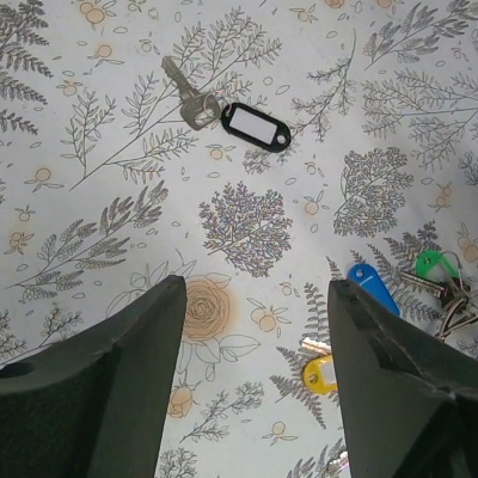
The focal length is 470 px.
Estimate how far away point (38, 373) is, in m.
0.071
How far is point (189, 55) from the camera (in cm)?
30.6
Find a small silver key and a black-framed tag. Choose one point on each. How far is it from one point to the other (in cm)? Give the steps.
Small silver key: pixel (200, 109), depth: about 30.3 cm
Black-framed tag: pixel (245, 122), depth: about 30.6 cm
Gap in the image plane: about 3.1 cm
Depth gap = 30.6 - 30.3 = 0.3 cm
Distance = sqrt(gap in the image plane^2 + depth gap^2) = sqrt(3.1^2 + 0.3^2) = 3.1 cm
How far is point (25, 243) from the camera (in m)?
0.277
